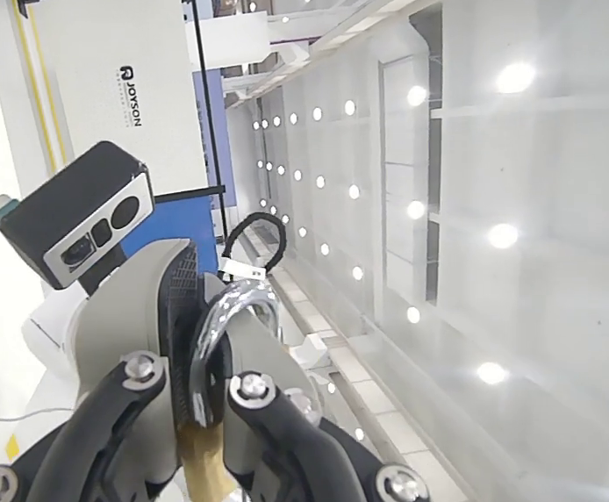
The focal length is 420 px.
Comparing how far the spot at pixel (26,37) and the spot at pixel (218,29) are from the camera, the farther is the spot at pixel (218,29).
As for the spot at pixel (587,425) and the spot at pixel (476,471), the farther away is the spot at pixel (476,471).
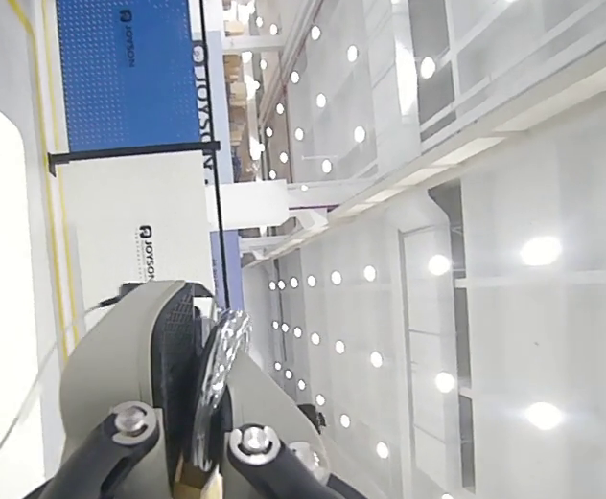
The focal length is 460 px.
Comparing how far the spot at pixel (362,173) and the spot at pixel (487,490) are from the camera, the farther is the spot at pixel (362,173).
As for the spot at pixel (336,1) and the spot at pixel (474,452), the farther away is the spot at pixel (336,1).
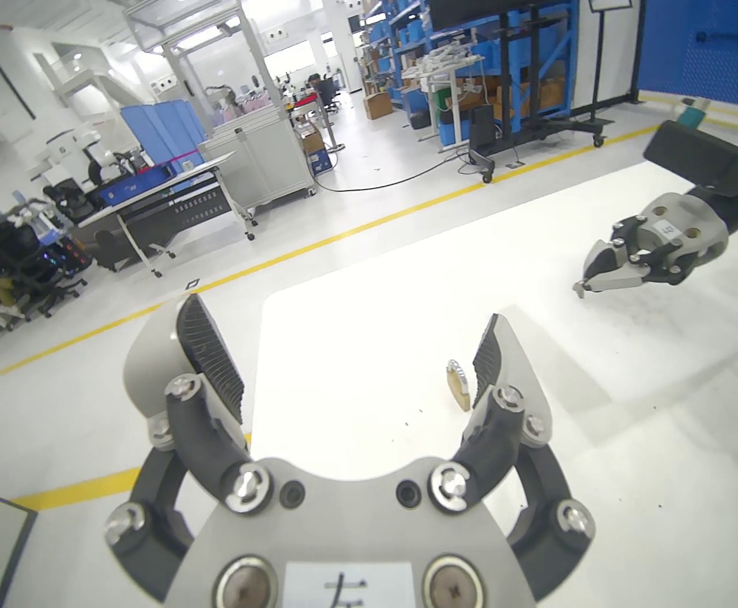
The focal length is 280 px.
Comparing how far the spot at pixel (566,31) and the spot at pixel (584,178) are from the camera, the farther is the spot at pixel (566,31).
As for the spot at pixel (97,400) and the spot at pixel (335,147), the farther away is the spot at pixel (335,147).
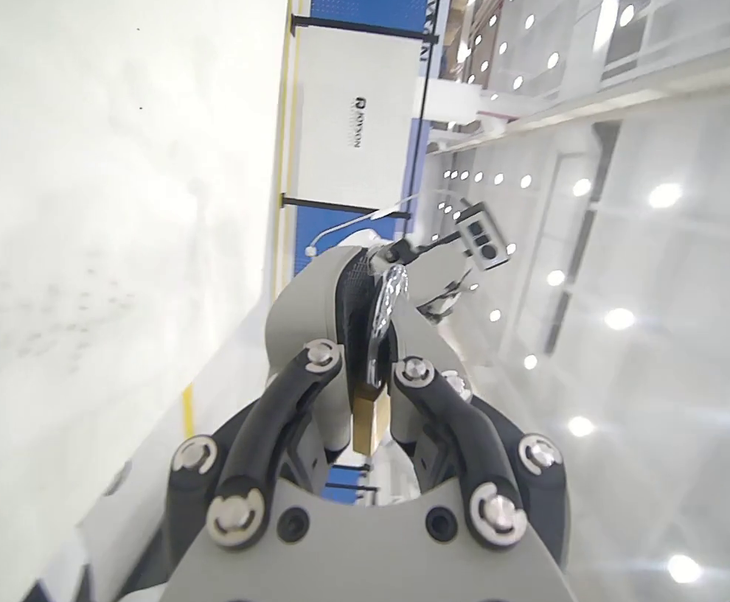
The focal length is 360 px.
Comparing how far the spot at pixel (357,211) and the spot at pixel (574,37) are from the camera, the farther is the spot at pixel (574,37).
As for the spot at pixel (706,520) and the spot at pixel (310,230), the farther away is the spot at pixel (706,520).
